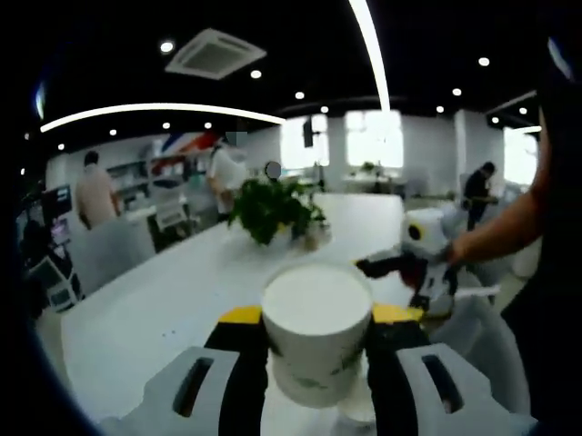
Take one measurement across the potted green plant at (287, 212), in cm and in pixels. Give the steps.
Actual span ≈ 39.9 cm
Endpoints: (232, 210), (324, 215)
Span in pixels = √((324 - 232)² + (215 - 210)²) = 92 px
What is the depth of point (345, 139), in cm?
519.8
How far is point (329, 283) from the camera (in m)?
0.089
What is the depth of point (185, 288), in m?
0.559
